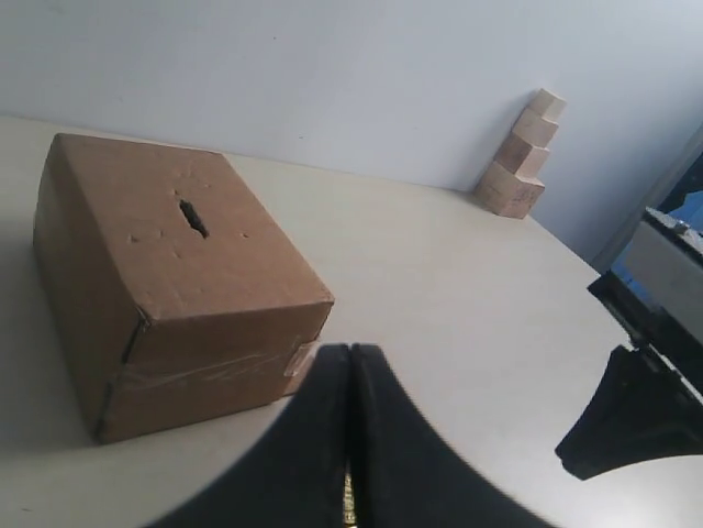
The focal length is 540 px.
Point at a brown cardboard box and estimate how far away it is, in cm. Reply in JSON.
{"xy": [187, 303], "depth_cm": 29.7}
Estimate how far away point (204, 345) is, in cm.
31.1
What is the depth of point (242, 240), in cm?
37.2
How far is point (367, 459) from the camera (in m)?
0.076
